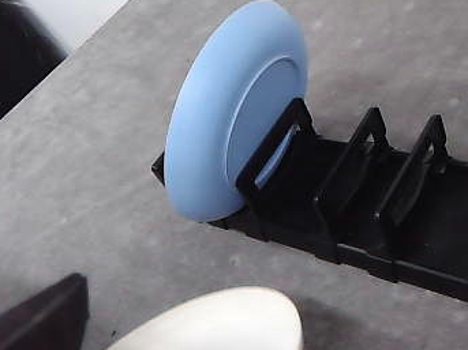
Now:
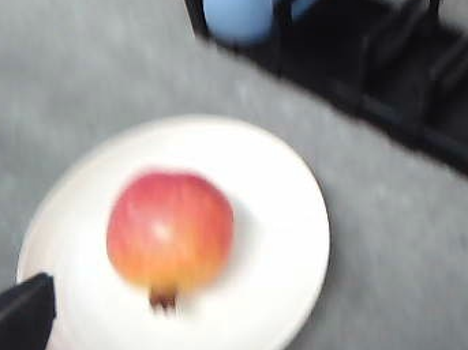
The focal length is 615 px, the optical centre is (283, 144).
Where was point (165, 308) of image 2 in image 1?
out of view
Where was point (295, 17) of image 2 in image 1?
[260, 184]
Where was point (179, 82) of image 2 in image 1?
[182, 267]
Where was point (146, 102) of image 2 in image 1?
[157, 295]
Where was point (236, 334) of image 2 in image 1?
out of view
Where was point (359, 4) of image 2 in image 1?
[322, 152]
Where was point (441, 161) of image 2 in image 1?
[420, 284]
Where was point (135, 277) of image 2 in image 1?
out of view
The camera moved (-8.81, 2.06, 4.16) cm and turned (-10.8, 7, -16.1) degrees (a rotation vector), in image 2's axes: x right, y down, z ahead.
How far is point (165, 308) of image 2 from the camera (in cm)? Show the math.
Match in image 1: out of view, so can't triangulate
Depth ≈ 37.6 cm
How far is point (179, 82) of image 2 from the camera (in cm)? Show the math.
Match in image 1: (182, 267)
Lens distortion: small
Without the rotation = (182, 267) rotated by (10.8, -7, 16.1) degrees = (91, 109)
Parallax in x = 91 - 179 = -88 px
Pixels from centre = 91 - 283 = -192 px
Depth = (focal length * move right - pixels from centre * move ahead) / parallax = (615 * (-8.81) - (-192) * 4.16) / (-88) = (-5418.15 - (-798.72)) / (-88) = -4619.43 / (-88) = 52.5 cm
